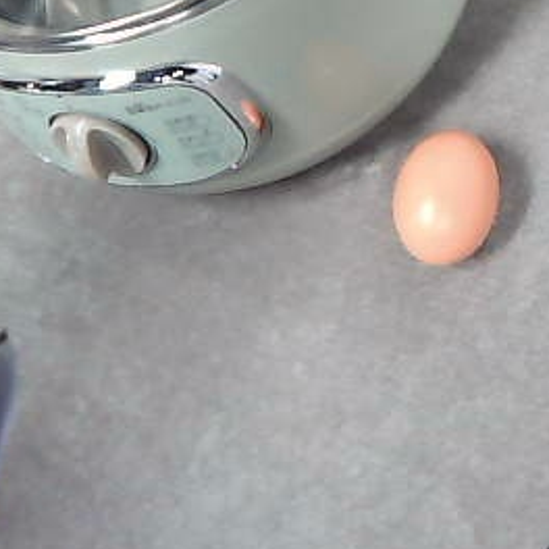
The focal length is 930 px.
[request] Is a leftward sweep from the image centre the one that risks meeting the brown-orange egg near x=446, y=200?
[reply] No
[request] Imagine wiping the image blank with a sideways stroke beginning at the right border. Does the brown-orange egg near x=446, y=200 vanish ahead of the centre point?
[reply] Yes
